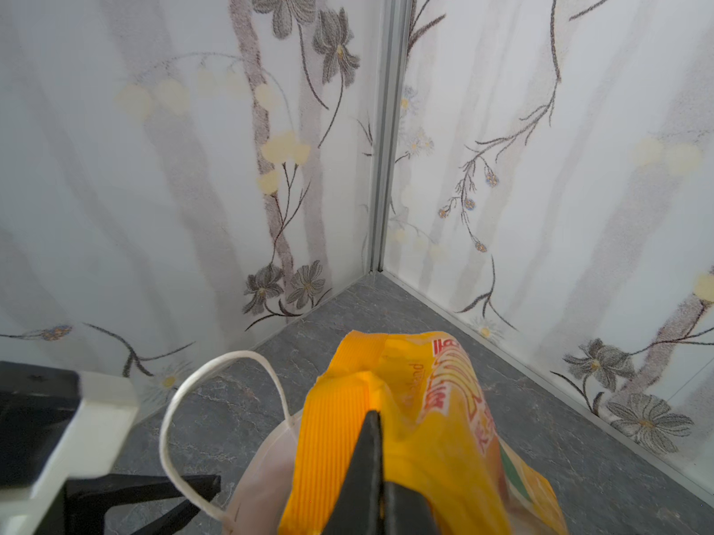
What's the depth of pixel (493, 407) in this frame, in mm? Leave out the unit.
517

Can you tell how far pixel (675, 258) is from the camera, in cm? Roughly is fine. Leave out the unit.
38

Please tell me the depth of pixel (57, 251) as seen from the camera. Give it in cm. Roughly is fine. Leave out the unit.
36

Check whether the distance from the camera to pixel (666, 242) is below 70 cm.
yep

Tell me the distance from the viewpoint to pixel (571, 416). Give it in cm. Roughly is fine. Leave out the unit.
51

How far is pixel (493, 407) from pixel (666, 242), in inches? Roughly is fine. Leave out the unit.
14

